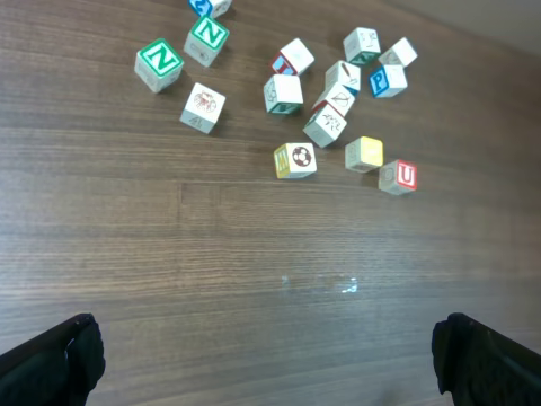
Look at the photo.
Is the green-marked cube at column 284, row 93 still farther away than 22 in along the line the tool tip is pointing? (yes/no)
No
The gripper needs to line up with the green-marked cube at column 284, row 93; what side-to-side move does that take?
1.2 cm right
